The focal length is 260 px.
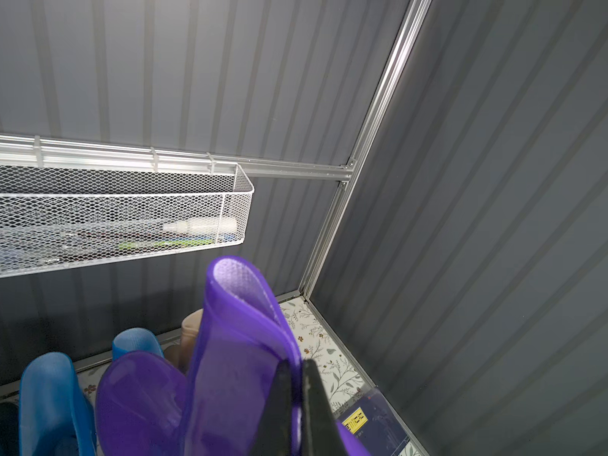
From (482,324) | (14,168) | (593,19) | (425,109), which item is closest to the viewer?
(14,168)

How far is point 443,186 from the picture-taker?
0.592 metres

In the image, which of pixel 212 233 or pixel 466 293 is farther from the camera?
pixel 466 293

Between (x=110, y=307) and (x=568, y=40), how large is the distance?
97.4cm

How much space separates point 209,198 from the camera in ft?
1.347

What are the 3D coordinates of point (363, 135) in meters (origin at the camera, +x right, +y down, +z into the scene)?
(0.162, -0.239, 0.712)

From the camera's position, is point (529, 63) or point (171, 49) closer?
point (171, 49)

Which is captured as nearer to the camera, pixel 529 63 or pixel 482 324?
pixel 529 63

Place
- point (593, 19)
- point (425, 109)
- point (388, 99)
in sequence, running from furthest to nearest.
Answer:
point (388, 99) → point (425, 109) → point (593, 19)

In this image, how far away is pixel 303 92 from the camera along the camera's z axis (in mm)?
539

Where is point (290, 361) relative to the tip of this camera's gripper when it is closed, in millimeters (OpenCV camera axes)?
(-1, -7, -7)

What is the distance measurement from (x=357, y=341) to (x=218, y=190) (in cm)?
62.2

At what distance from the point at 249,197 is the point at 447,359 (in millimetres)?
582

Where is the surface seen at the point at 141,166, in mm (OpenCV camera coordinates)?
(-268, -95, 409)

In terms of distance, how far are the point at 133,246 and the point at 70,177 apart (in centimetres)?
13.1

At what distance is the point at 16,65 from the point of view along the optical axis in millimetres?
290

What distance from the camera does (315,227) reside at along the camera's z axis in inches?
32.95

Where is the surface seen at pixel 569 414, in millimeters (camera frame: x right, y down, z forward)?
(471, 310, 472)

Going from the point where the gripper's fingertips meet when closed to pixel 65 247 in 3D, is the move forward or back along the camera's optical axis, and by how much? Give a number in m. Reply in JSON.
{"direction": "forward", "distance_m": 0.223}

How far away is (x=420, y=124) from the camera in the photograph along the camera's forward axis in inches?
24.18

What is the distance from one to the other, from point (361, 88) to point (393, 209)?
0.296 metres

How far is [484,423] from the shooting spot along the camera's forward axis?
1.894ft

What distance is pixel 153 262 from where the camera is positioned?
552 millimetres

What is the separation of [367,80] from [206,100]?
1.310 feet

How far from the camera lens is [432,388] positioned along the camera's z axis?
0.656m

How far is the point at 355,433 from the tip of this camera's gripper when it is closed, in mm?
661

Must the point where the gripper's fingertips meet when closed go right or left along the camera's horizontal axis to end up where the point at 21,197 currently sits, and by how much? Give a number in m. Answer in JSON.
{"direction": "left", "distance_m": 0.305}
